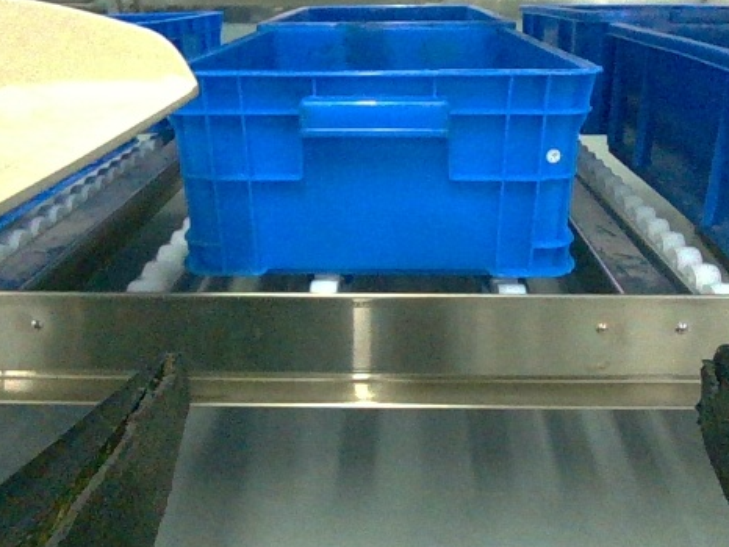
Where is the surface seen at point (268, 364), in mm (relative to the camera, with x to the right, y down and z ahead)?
(-67, 64, 445)

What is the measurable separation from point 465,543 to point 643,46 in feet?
2.01

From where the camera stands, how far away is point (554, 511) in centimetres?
73.5

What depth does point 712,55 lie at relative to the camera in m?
0.57

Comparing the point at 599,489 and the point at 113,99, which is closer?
the point at 113,99

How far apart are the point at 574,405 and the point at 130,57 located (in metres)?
0.37

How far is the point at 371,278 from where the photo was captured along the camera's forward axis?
525 millimetres

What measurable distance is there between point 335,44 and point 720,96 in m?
0.49

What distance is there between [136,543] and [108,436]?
0.053 feet

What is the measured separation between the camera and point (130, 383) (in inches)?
3.68

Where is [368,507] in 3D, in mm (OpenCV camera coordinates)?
(5, 275, 750)

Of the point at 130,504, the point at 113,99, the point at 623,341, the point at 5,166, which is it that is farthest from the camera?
the point at 623,341

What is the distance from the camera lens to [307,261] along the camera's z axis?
51.5 cm

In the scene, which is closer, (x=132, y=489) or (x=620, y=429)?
(x=132, y=489)

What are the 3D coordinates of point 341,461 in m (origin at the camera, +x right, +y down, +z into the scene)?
(-0.028, 0.238, 0.805)

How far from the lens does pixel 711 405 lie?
0.312 feet

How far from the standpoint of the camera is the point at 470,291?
51.9cm

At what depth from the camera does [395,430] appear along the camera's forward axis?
0.84 metres

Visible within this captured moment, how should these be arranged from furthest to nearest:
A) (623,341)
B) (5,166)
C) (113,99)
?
1. (623,341)
2. (113,99)
3. (5,166)

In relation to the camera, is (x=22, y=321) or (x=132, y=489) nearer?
(x=132, y=489)

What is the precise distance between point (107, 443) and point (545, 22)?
1069 mm

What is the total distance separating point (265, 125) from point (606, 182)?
41.4 centimetres

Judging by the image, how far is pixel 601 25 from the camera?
2.873 ft
